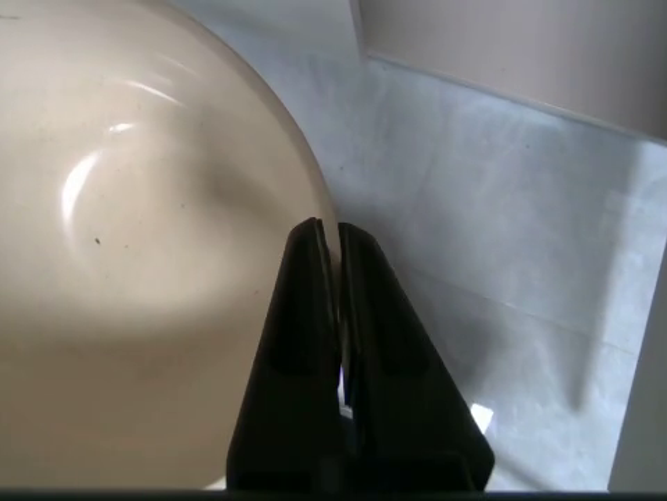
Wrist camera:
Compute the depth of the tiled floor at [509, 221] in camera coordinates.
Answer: The tiled floor at [509, 221] sits about 663 mm away.
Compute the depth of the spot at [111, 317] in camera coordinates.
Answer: The spot at [111, 317] sits about 176 mm away.
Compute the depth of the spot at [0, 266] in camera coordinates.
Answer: The spot at [0, 266] sits about 162 mm away.
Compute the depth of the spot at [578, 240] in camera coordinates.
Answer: The spot at [578, 240] sits about 651 mm away.
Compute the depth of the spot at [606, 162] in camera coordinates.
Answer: The spot at [606, 162] sits about 640 mm away.
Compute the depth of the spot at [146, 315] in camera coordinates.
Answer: The spot at [146, 315] sits about 179 mm away.
